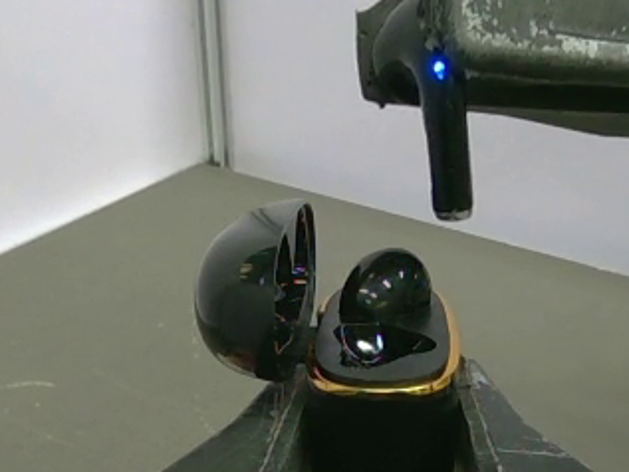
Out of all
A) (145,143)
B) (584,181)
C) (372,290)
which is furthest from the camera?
(145,143)

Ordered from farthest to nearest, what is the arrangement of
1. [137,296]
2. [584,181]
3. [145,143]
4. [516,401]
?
[145,143], [584,181], [137,296], [516,401]

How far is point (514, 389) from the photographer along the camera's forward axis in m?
0.599

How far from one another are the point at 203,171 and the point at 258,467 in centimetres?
95.1

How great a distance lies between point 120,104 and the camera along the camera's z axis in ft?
3.104

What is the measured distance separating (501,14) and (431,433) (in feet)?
0.193

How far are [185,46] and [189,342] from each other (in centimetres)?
48.1

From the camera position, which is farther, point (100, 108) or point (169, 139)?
point (169, 139)

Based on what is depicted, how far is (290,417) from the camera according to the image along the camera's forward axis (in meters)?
0.111

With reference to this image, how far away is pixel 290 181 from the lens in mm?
1046

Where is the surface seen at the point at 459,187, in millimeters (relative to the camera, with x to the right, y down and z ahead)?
(19, -6, 103)

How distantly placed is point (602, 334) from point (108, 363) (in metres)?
0.424

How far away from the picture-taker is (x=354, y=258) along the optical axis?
800mm

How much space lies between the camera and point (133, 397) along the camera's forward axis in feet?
1.961

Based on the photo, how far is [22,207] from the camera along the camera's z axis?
0.865 meters

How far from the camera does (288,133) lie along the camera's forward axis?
1.020 m

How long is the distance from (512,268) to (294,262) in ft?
2.262

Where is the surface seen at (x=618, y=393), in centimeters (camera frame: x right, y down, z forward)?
(24.1, 12.5, 59.1)

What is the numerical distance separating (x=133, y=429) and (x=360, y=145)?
0.503m

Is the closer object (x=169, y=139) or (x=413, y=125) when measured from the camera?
(x=413, y=125)

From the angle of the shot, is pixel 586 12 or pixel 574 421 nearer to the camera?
pixel 586 12

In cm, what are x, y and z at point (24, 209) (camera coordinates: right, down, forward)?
(-31.1, -2.8, 86.5)

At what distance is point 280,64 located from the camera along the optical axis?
99.0cm
